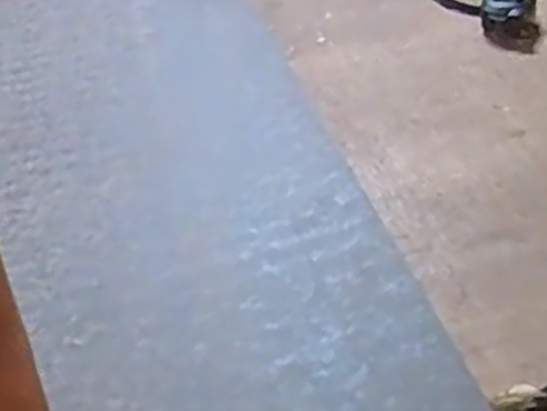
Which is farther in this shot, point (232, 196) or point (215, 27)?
point (215, 27)

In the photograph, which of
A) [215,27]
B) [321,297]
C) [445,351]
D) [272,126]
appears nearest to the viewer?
[445,351]

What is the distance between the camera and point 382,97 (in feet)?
2.606

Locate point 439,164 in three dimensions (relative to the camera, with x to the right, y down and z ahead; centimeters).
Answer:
(14.1, -3.4, 68.0)

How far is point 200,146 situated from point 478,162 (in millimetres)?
261

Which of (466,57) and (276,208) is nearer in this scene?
(276,208)

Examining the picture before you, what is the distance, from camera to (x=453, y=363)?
493mm

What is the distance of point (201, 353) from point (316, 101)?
12.68 inches

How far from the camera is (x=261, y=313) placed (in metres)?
0.568

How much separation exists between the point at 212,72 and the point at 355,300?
408 mm

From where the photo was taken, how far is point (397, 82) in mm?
811

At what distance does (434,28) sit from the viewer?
877mm

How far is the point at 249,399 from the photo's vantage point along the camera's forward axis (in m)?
0.510

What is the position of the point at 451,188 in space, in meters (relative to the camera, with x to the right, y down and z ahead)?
(0.144, -0.014, 0.653)

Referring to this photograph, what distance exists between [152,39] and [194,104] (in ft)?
0.551

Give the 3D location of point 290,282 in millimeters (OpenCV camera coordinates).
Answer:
(13, 55, 586)

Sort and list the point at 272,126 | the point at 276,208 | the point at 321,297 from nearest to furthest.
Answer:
the point at 321,297
the point at 276,208
the point at 272,126

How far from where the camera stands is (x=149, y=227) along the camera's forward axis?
0.683 metres

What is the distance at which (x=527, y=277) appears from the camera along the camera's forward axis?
0.554 meters

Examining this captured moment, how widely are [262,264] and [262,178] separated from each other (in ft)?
0.372

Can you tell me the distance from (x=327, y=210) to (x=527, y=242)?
0.155m

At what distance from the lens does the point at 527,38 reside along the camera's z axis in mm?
807
